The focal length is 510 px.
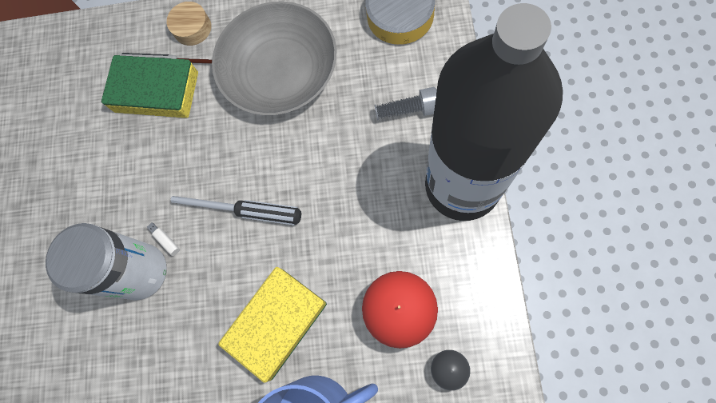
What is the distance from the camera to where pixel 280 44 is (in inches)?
25.56

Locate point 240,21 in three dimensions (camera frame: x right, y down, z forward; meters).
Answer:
(-0.147, -0.226, 0.636)

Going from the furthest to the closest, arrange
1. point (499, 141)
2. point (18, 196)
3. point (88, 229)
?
point (18, 196), point (88, 229), point (499, 141)

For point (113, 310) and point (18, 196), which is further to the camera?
point (18, 196)

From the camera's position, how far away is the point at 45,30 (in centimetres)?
69.3

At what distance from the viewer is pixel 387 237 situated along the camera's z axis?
0.577 meters

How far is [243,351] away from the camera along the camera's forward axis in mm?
533

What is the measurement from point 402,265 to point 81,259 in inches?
12.73

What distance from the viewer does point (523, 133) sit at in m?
0.342

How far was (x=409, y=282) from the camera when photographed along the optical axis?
1.640 feet

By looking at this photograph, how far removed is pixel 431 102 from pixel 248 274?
0.290 metres

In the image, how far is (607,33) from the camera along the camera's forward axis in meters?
1.501

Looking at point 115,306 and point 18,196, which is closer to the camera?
point 115,306

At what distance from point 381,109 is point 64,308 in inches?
17.25

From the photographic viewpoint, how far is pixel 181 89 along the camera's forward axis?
2.022ft

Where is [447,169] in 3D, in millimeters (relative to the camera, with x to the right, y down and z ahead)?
(77, -28, 434)

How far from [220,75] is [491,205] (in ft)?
1.175

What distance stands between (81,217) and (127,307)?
0.423 feet

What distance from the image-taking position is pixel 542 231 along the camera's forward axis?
4.501ft

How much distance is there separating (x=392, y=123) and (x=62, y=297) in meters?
0.441

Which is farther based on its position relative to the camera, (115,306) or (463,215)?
(115,306)

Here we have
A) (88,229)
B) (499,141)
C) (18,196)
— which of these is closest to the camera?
(499,141)

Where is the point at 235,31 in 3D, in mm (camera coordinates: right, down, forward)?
(-154, -214, 637)
